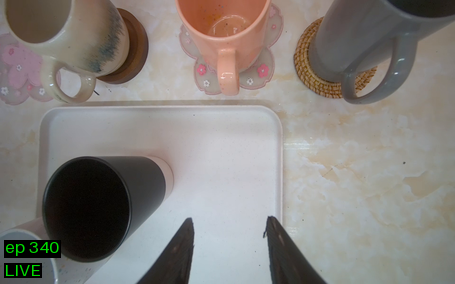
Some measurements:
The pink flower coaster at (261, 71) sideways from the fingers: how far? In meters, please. 0.049 m to the right.
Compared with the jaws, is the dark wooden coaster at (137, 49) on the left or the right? Left.
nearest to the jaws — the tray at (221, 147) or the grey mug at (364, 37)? The tray.
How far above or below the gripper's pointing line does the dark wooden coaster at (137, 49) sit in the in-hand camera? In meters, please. 0.089 m up.
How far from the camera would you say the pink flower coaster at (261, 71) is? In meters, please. 0.230 m.
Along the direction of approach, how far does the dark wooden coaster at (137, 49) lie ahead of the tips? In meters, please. 0.212 m.
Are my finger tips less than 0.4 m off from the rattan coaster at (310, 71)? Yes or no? Yes.
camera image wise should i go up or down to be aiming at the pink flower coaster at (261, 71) Up.
